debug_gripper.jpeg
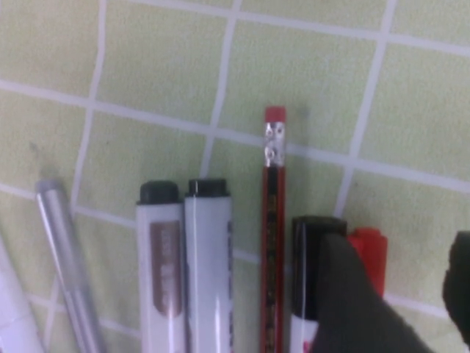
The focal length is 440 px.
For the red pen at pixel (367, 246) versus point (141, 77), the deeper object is point (141, 77).
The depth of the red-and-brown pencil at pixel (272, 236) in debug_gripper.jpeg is 15.2 cm.
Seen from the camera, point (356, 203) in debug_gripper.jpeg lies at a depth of 15.1 cm.
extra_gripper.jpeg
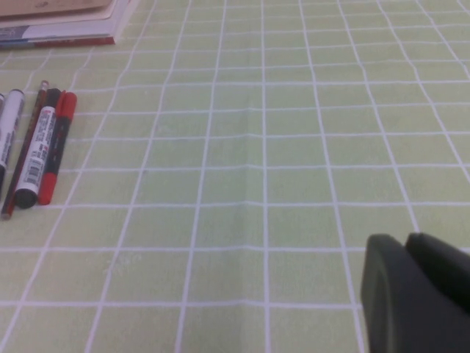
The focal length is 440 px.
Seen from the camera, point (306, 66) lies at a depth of 45.2 cm.
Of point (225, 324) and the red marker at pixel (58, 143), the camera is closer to point (225, 324).
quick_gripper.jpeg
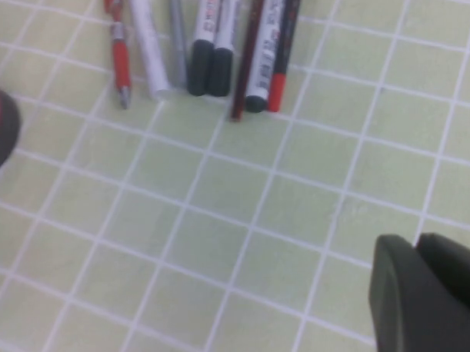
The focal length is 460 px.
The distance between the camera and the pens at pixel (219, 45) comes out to 34.3 cm.
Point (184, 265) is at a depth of 29.8 cm.
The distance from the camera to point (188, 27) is 36.4 cm.
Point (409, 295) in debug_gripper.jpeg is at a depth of 14.7 cm.
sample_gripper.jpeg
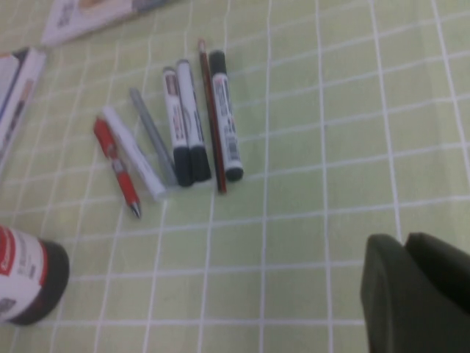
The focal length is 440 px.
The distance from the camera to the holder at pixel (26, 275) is 36.8 cm.
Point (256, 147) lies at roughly 38.0 cm from the camera.
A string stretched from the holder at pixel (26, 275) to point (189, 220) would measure 14.1 cm.
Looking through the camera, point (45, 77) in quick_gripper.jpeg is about 37.2 cm away.
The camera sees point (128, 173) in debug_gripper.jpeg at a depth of 17.2 cm.
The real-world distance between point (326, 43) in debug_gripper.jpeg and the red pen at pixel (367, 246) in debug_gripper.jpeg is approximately 6.9 cm.
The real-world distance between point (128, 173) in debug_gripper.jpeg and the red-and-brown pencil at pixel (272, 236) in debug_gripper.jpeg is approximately 6.1 cm.
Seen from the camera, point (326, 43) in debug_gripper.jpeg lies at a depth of 15.1 cm.
